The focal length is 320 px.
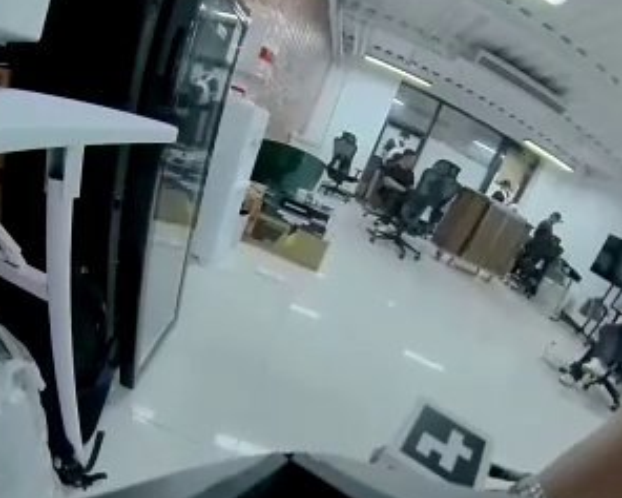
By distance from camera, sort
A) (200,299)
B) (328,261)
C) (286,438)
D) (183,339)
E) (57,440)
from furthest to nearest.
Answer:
(328,261) > (200,299) > (183,339) > (286,438) > (57,440)

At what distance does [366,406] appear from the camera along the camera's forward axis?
1.14 metres

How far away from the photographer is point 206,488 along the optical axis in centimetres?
6.9

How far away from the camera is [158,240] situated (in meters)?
0.71

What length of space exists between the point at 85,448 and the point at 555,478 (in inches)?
34.69

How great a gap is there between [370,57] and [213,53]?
4.74 metres

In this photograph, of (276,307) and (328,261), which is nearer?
(276,307)

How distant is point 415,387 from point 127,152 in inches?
57.90

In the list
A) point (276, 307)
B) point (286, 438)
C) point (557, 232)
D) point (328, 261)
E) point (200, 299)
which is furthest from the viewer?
point (557, 232)

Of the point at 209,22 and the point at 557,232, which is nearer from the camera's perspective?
the point at 209,22

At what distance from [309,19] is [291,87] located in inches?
28.86

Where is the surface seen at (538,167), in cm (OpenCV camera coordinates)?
(364.9, -140.9, 461.2)

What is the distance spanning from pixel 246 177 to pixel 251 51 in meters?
0.63

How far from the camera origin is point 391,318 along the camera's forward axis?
2009mm

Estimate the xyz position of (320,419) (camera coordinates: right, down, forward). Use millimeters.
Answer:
(41, 583, 990)

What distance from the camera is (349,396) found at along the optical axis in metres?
1.17

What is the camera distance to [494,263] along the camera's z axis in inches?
157.14

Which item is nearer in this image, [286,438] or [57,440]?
[57,440]

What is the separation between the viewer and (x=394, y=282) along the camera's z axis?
105.00 inches

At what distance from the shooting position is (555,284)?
437.6 cm

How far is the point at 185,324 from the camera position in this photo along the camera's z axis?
1149 millimetres

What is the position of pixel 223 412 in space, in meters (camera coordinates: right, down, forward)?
(-0.262, 0.496, 0.852)

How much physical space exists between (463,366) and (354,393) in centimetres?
101.7
